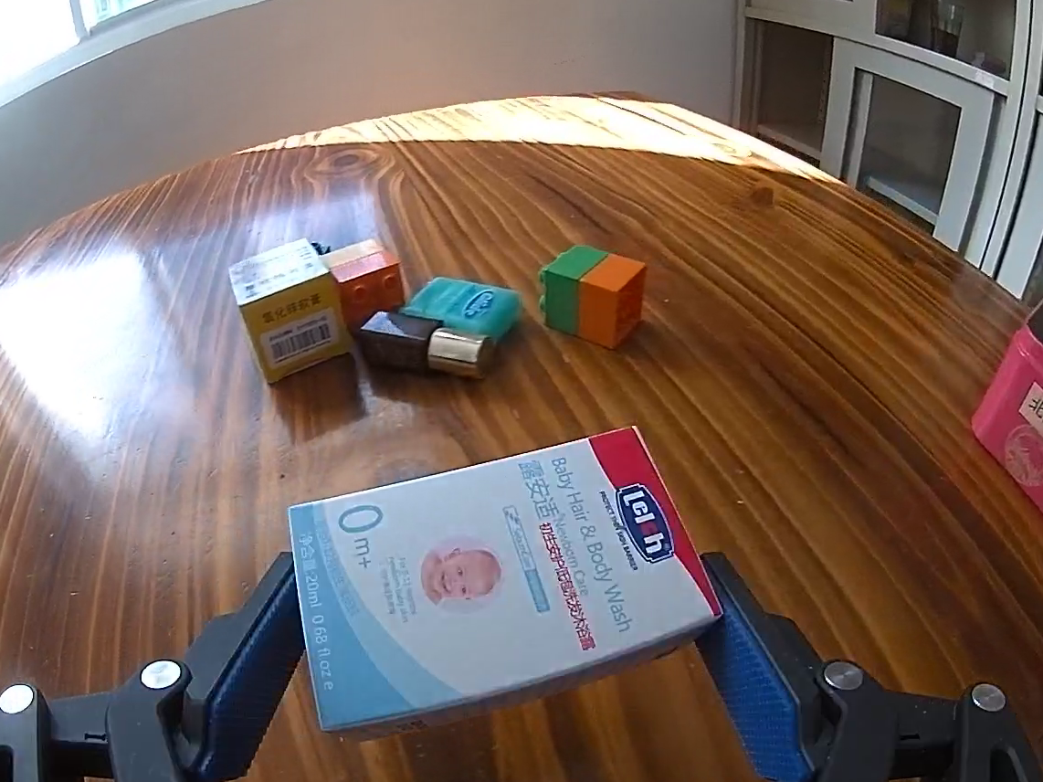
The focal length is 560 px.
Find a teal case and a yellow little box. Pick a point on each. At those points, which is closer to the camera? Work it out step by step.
Teal case: at (462, 303), depth ≈ 25.7 cm
Yellow little box: at (285, 291), depth ≈ 22.8 cm
Depths: 22.8 < 25.7
Closer: yellow little box
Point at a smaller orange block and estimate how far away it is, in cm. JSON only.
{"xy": [609, 291], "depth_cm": 23.4}
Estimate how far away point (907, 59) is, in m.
0.74
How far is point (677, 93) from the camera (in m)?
1.25
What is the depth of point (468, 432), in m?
0.22
